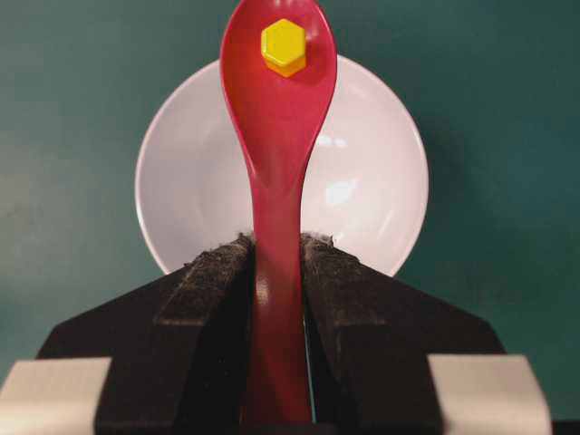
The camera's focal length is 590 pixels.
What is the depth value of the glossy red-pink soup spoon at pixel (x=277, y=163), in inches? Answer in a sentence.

It's about 6.4 in away.

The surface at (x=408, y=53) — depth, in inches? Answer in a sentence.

I'd say 15.5 in.

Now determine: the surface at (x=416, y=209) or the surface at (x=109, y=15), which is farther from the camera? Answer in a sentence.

The surface at (x=109, y=15) is the farther one.

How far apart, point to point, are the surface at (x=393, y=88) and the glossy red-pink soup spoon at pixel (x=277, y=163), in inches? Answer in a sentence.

It comes to 9.8 in.

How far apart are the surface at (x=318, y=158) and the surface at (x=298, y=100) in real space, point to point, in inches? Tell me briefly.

8.0 in or so.

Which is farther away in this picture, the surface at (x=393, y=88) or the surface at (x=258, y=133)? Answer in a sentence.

The surface at (x=393, y=88) sits farther back.

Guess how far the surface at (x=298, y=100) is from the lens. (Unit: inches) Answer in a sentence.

It's 6.6 in away.

